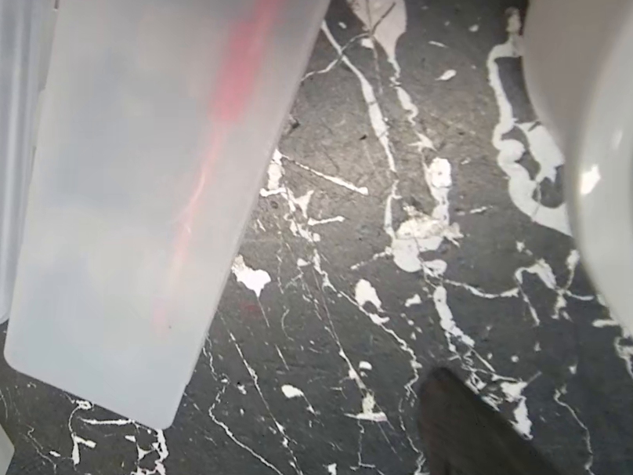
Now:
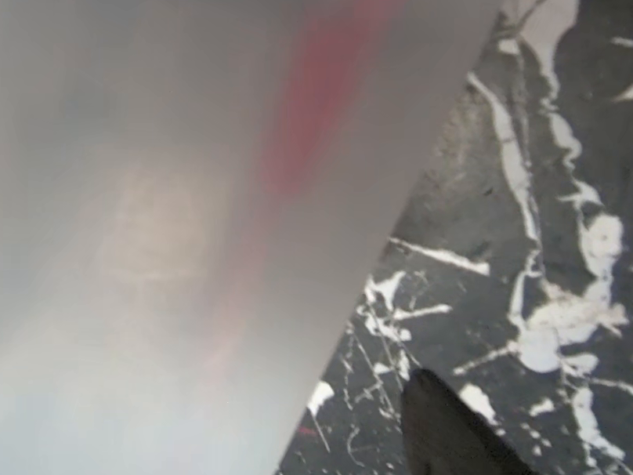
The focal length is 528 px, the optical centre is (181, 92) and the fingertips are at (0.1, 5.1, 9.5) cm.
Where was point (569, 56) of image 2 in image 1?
[404, 51]
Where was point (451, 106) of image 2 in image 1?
[334, 78]
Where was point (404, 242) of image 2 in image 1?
[311, 169]
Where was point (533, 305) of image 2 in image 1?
[399, 220]
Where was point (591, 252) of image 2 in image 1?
[432, 183]
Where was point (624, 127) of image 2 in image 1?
[443, 98]
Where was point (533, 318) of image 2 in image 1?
[400, 230]
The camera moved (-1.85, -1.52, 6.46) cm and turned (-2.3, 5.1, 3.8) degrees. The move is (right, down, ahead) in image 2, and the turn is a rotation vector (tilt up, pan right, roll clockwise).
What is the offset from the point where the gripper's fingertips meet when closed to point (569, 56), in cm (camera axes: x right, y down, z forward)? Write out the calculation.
Same point in image 1: (404, 51)
Lens distortion: small
Without the rotation = (404, 51) rotated by (2.3, -5.1, -3.8) degrees = (348, 19)
Parallax in x = 348 - 569 = -221 px
Pixels from centre = 348 - 181 = 167 px
Depth = (focal length * move right - pixels from centre * move ahead) / parallax = (528 * (-1.85) - 167 * 6.46) / (-221) = (-976.8 - 1078.82) / (-221) = -2055.62 / (-221) = 9.3 cm
Right of the camera = (x - centre x) * depth / focal length = (569 - 181) * 9.3 / 528 = 6.8 cm
Down from the camera = (y - centre y) * depth / focal length = (56 - 92) * 9.3 / 528 = -0.6 cm
From the fingertips = (right, down, depth) - fingertips = (6.8, -0.6, 9.3) - (0.1, 5.1, 9.5) = (6.7, -5.7, -0.2) cm
Would closing now pinch that exact spot? no
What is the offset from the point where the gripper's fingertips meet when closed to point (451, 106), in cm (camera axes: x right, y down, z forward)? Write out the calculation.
Same point in image 1: (334, 78)
Lens distortion: small
Without the rotation = (334, 78) rotated by (2.3, -5.1, -3.8) degrees = (283, 49)
Parallax in x = 283 - 451 = -168 px
Pixels from centre = 283 - 181 = 102 px
Depth = (focal length * move right - pixels from centre * move ahead) / parallax = (528 * (-1.85) - 102 * 6.46) / (-168) = (-976.8 - 658.92) / (-168) = -1635.72 / (-168) = 9.7 cm
Right of the camera = (x - centre x) * depth / focal length = (451 - 181) * 9.7 / 528 = 5.0 cm
Down from the camera = (y - centre y) * depth / focal length = (106 - 92) * 9.7 / 528 = 0.3 cm
From the fingertips = (right, down, depth) - fingertips = (5.0, 0.3, 9.7) - (0.1, 5.1, 9.5) = (4.9, -4.8, 0.2) cm
Would closing now pinch that exact spot? no
